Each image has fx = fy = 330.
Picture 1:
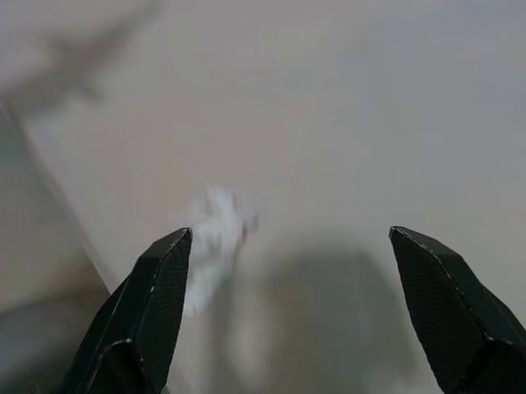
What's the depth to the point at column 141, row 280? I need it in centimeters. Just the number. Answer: 7.6
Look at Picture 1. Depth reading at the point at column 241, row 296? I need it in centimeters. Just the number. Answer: 14.9
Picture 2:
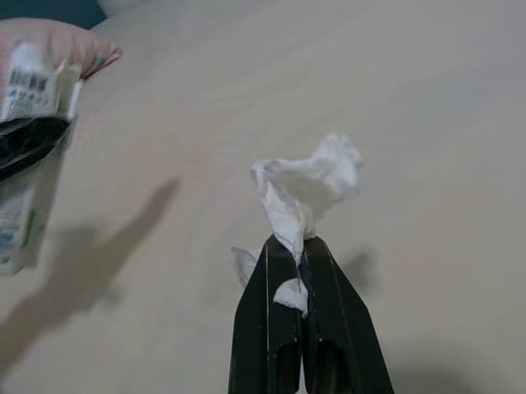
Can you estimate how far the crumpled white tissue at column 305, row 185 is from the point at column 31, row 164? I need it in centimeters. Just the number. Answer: 18.3
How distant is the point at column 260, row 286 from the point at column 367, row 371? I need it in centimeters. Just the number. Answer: 2.8
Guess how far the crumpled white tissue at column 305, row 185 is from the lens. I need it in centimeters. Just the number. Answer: 10.3
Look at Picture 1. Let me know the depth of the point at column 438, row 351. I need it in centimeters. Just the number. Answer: 7.9
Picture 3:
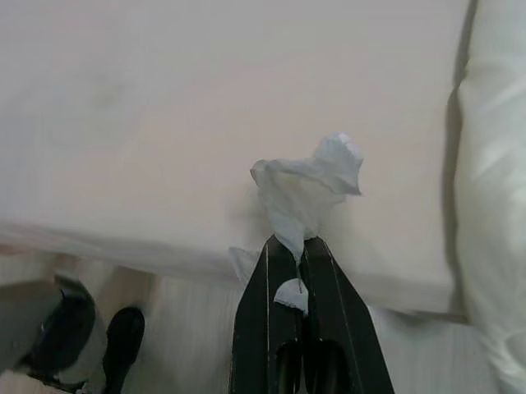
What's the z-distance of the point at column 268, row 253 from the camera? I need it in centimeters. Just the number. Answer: 8.4
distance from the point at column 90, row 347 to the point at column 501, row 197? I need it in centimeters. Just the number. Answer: 42.9
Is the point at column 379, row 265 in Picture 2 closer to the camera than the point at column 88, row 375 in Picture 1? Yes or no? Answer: no
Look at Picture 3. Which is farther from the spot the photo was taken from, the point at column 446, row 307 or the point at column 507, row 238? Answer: point at column 446, row 307
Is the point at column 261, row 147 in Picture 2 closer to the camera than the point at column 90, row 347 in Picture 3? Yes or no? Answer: yes
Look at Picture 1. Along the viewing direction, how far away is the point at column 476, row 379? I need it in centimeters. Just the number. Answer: 6.8
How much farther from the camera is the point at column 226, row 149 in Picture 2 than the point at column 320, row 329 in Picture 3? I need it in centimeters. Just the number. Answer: 23.8
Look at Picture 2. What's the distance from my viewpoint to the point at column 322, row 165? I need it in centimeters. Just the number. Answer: 10.2
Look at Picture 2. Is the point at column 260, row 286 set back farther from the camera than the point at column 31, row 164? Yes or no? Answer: no
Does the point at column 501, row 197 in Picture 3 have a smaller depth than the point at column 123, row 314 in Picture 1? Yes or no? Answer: no
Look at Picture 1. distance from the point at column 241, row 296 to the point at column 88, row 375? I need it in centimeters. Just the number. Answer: 9.4
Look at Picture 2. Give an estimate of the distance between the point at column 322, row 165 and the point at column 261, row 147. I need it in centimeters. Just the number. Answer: 18.4
